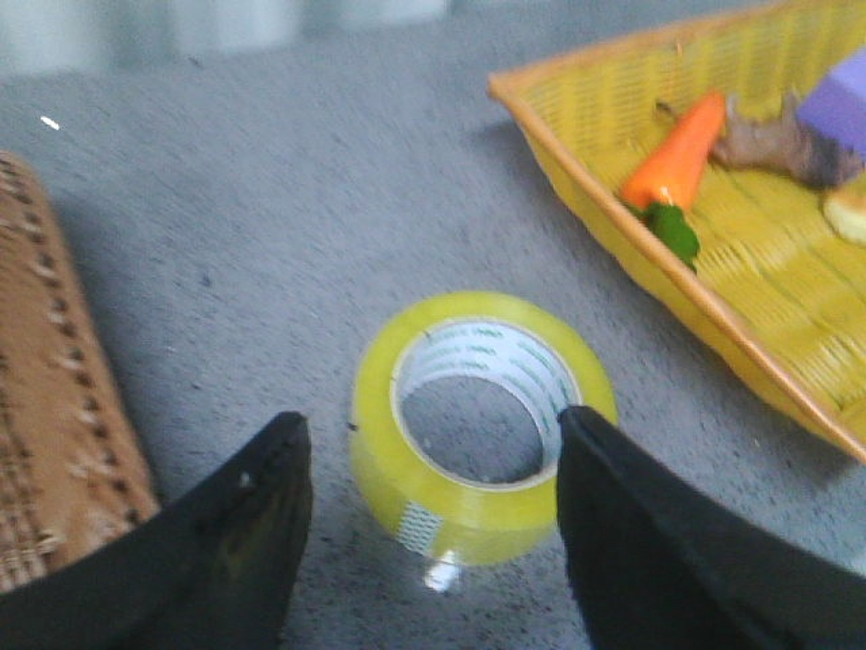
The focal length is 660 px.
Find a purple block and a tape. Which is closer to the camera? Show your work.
Purple block: pixel (834, 109), depth ≈ 44.9 cm
Tape: pixel (494, 337), depth ≈ 31.5 cm
Compare the depths: 31.5 < 44.9
Answer: tape
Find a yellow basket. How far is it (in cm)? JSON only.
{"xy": [774, 298], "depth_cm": 39.5}
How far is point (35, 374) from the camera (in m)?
0.259
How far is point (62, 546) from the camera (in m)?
0.234
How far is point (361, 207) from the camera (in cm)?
39.7
